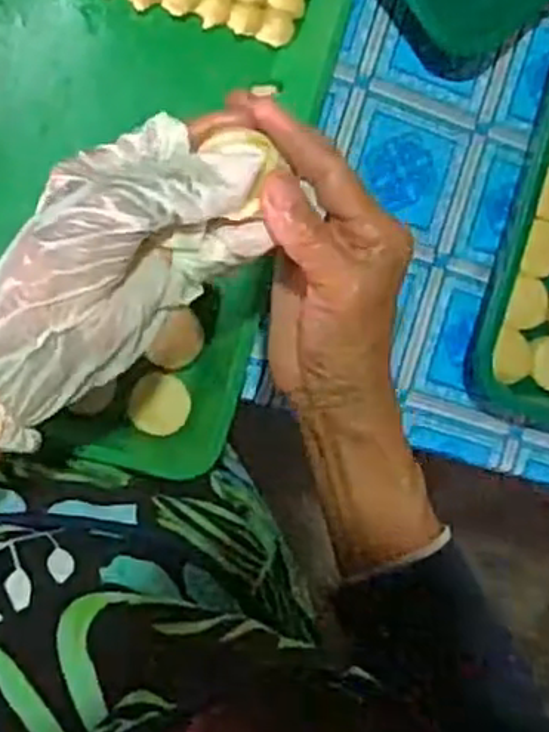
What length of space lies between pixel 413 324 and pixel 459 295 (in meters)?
0.039

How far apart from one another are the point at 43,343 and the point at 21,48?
24.8cm

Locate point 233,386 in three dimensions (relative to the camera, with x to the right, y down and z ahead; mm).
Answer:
(-27, 11, 548)

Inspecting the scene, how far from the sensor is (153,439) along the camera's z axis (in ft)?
1.834

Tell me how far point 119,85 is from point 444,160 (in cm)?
23.1

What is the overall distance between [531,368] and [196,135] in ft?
1.100

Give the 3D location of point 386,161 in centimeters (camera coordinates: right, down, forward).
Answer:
(7.6, -14.1, 60.0)

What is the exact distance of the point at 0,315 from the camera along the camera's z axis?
35.4cm

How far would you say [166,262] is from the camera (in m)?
0.402

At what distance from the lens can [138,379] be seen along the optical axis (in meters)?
0.560

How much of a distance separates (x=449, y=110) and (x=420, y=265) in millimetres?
110

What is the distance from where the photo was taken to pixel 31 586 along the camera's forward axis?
38.2 centimetres

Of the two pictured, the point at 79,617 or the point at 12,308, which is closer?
the point at 79,617

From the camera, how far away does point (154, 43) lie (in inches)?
20.94

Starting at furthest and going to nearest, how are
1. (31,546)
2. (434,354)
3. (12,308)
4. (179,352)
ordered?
1. (434,354)
2. (179,352)
3. (31,546)
4. (12,308)

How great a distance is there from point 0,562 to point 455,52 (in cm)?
44.3

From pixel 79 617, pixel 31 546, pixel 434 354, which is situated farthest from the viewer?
pixel 434 354

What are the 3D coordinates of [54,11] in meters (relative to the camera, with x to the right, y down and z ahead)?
(-0.136, -0.221, 0.511)

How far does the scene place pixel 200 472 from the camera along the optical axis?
55.1cm

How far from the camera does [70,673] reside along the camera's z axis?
0.273 metres

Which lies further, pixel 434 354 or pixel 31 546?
pixel 434 354

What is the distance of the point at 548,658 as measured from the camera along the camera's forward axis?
1.660 metres

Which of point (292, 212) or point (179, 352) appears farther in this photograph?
point (179, 352)
